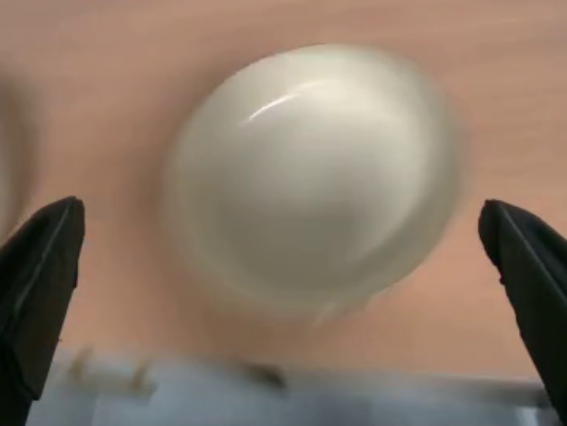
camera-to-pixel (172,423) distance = 102.3 centimetres.
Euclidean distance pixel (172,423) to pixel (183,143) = 90.7 centimetres.
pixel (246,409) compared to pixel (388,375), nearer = Pixel (388,375).
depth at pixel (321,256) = 24.5 centimetres.
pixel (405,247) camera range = 23.2 centimetres.
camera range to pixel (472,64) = 27.3 centimetres.
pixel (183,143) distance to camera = 26.1 centimetres.
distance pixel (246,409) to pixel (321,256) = 85.1 centimetres.
